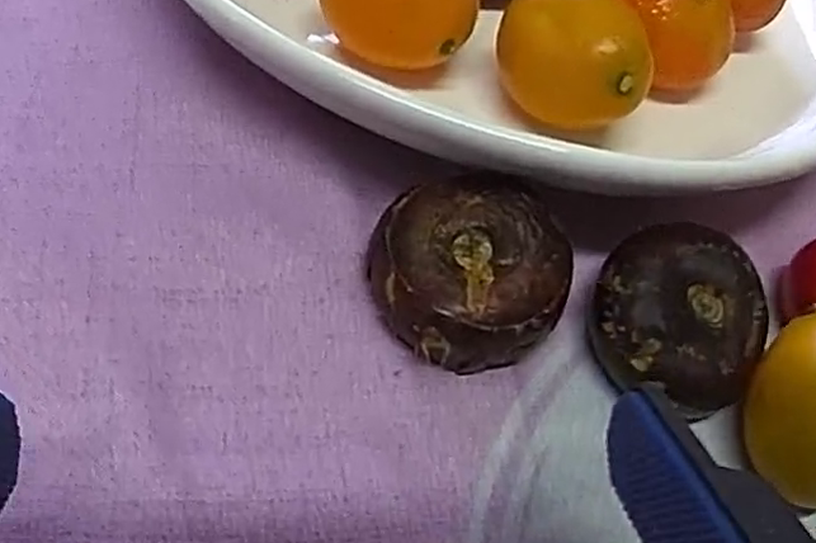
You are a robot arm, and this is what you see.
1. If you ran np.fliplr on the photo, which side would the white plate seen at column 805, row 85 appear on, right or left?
Left
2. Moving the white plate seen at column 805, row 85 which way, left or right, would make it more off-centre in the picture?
Right
